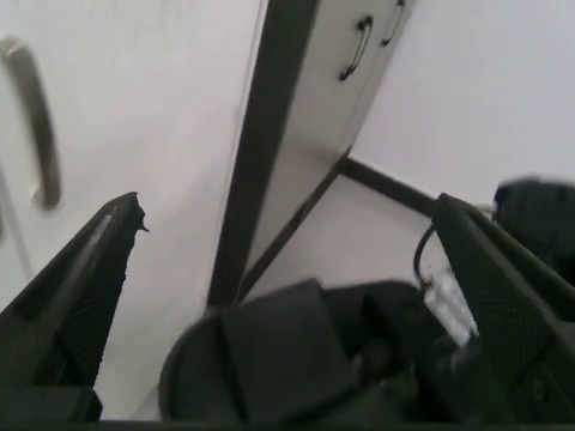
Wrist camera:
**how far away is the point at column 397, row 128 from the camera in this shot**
114.3 centimeters.

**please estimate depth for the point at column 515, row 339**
9.1 centimeters.

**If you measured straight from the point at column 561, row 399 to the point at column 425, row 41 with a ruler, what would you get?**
106.2 centimeters.

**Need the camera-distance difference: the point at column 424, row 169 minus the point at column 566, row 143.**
20.9 centimeters.

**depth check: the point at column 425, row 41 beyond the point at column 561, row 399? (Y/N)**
Y.

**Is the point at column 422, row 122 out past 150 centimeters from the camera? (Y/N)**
N.

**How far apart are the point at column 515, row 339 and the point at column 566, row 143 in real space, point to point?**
109.1 centimeters.

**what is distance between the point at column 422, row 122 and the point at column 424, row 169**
14.9 centimeters.

